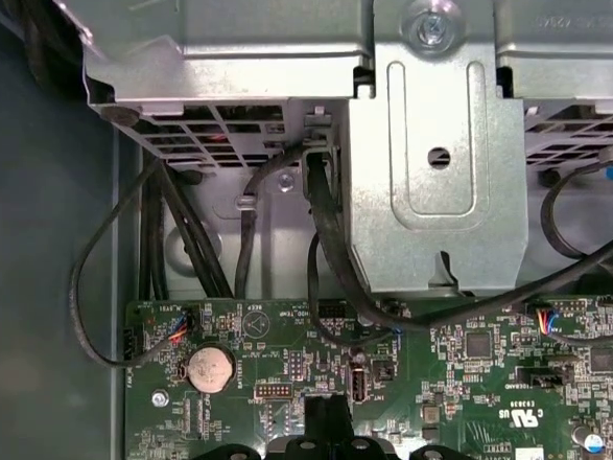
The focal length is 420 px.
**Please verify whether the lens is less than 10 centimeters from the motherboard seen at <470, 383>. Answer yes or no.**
no

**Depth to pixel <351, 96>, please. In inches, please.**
The camera is 4.6 inches from pixel <351, 96>.

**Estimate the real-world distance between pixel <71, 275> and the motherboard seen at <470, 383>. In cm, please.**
It's about 17.7 centimeters.

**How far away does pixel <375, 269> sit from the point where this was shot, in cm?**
Estimated at 11.1 centimeters.

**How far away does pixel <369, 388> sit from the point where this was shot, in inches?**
Maybe 7.5 inches.

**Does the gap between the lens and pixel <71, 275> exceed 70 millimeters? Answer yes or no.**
yes

